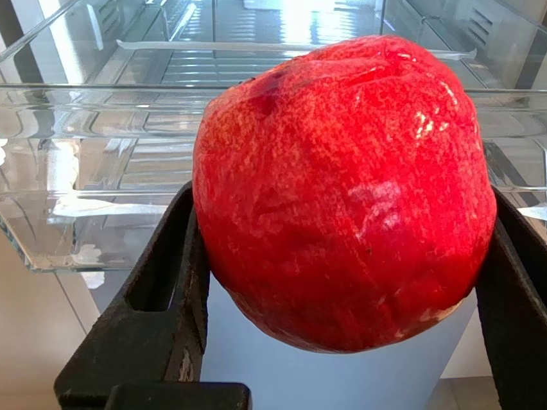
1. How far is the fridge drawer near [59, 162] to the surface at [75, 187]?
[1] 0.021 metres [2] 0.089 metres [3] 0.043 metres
[1]
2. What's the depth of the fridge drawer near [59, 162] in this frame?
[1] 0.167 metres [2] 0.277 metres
[2]
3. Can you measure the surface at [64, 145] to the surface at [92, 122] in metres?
0.026 metres.
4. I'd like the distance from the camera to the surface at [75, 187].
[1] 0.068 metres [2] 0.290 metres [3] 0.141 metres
[2]
